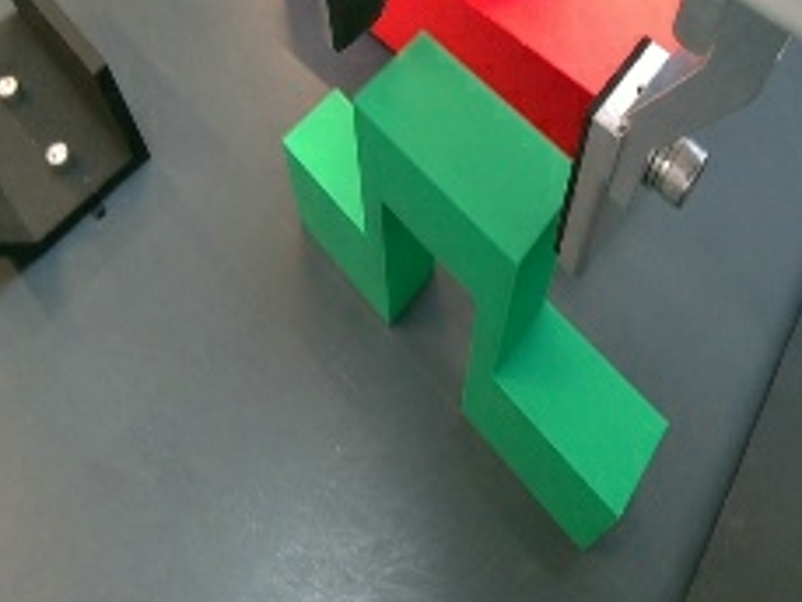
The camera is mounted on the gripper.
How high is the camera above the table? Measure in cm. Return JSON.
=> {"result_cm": 21.7}
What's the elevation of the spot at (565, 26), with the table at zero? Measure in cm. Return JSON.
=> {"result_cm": 5.5}
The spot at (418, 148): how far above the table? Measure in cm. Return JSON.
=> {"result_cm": 10.0}
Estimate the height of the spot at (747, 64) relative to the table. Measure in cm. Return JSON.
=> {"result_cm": 15.4}
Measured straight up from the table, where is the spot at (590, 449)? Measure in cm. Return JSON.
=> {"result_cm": 4.5}
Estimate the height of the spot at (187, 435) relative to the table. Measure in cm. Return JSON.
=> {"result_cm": 0.0}
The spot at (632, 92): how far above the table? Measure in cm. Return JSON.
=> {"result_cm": 13.8}
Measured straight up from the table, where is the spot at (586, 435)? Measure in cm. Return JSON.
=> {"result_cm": 4.4}
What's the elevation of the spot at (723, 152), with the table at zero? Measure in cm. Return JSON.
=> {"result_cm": 0.0}
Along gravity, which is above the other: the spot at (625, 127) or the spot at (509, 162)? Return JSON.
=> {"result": "spot at (625, 127)"}
